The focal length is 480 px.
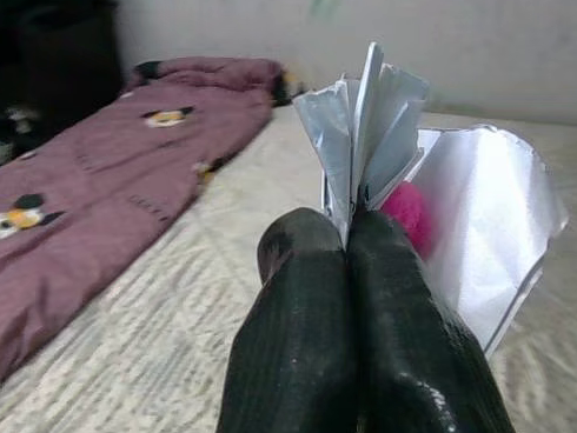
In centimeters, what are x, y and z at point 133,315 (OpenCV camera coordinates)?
(-21.3, 13.7, 66.6)

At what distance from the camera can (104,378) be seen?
57.9 cm

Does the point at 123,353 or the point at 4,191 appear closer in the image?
the point at 123,353

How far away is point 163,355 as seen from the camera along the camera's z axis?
603 millimetres

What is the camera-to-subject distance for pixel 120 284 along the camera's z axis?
28.46 inches

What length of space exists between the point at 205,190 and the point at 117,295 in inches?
12.16

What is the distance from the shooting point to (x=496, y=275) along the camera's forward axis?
0.343 ft

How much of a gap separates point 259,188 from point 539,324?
0.541 metres

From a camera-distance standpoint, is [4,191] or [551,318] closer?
[551,318]

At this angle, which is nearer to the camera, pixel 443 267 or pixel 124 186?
pixel 443 267

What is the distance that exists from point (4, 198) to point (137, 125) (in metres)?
0.356

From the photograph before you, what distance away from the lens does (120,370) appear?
58.8 cm

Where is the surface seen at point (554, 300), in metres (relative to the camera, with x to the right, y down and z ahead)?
(0.367, 0.116, 0.651)

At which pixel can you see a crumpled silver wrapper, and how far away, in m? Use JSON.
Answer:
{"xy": [476, 214], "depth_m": 0.108}

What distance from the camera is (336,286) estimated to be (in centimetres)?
6.9

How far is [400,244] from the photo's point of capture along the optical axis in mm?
83

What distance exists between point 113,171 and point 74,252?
272 millimetres

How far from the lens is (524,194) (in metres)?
0.104
